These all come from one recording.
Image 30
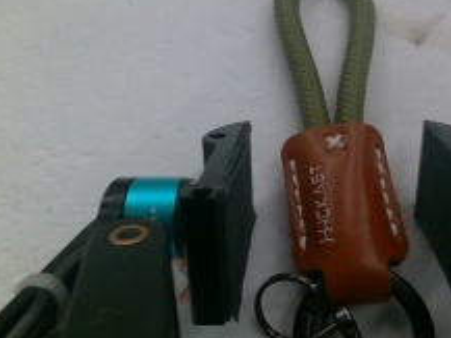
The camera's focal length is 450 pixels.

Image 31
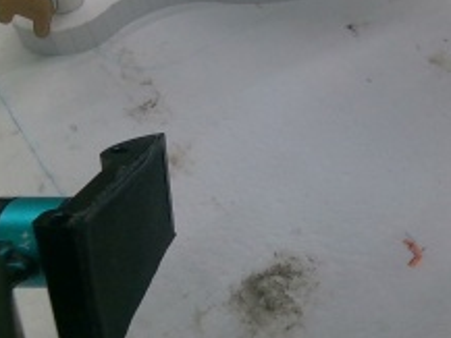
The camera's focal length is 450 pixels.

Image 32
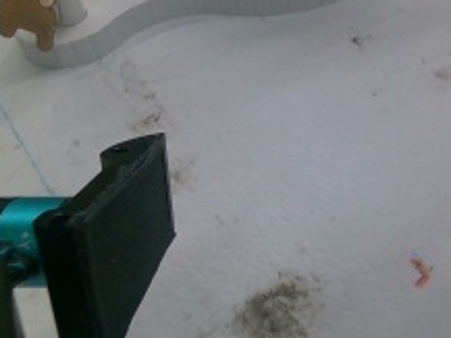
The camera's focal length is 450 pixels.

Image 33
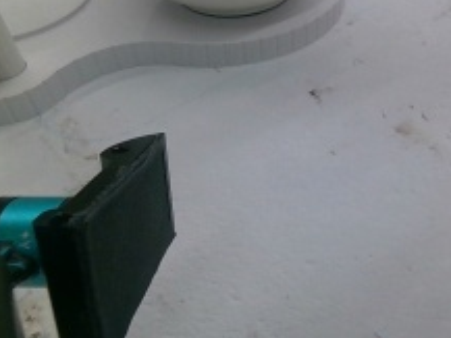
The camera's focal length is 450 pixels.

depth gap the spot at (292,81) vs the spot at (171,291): 0.076 m.
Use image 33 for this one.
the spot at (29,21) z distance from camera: 0.284 m.
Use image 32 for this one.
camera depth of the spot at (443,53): 0.227 m.
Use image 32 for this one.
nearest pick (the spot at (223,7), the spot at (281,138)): The spot at (281,138).
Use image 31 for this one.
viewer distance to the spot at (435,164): 0.181 m.
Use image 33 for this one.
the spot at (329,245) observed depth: 0.175 m.
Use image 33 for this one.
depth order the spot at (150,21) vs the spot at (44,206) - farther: The spot at (150,21).
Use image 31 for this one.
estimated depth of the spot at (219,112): 0.216 m.
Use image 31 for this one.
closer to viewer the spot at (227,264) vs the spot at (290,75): The spot at (227,264).
